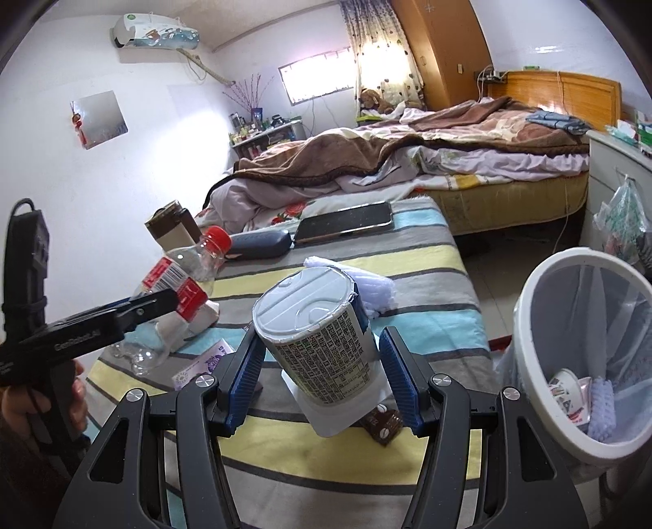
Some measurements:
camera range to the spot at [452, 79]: 1.368 metres.
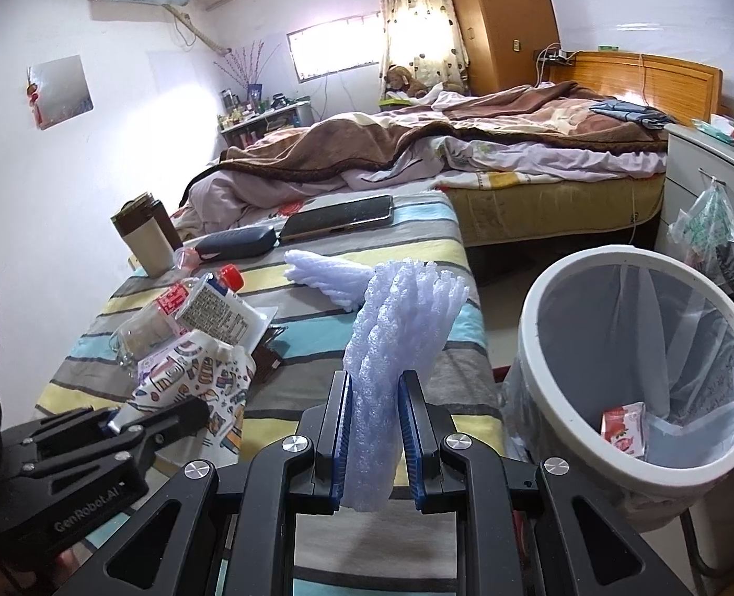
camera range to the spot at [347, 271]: 0.267 metres.
